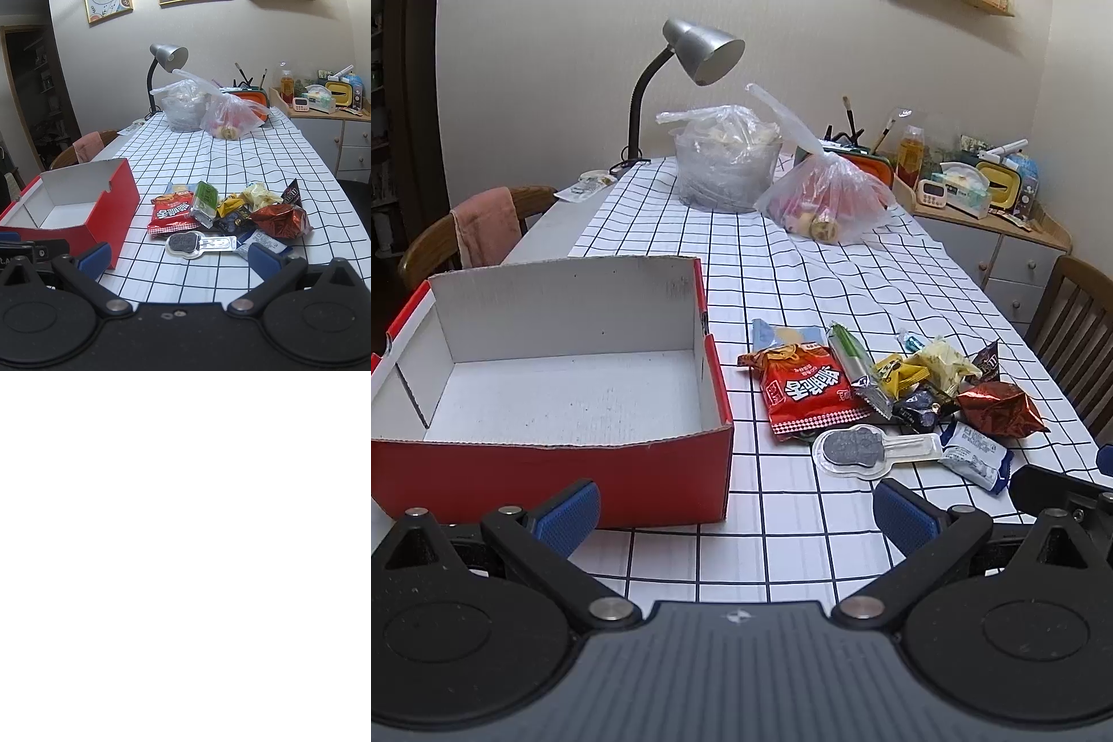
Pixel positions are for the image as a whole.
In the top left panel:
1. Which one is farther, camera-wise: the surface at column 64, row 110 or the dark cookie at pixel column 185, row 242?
surface at column 64, row 110
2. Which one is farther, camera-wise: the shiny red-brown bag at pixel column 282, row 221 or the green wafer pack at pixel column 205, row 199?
green wafer pack
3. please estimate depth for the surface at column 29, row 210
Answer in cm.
42.9
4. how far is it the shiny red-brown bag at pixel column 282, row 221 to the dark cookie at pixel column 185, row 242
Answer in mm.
160
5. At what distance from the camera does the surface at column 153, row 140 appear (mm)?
822
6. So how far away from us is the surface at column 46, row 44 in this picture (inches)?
76.8
